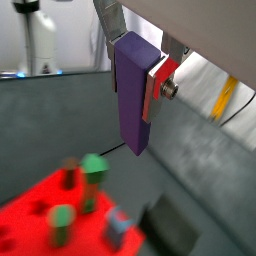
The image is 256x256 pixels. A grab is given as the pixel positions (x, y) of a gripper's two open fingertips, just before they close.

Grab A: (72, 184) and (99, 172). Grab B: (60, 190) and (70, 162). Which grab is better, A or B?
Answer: B

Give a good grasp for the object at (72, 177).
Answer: [[58, 176], [80, 176]]

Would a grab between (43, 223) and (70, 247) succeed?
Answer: Yes

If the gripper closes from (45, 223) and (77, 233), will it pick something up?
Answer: Yes

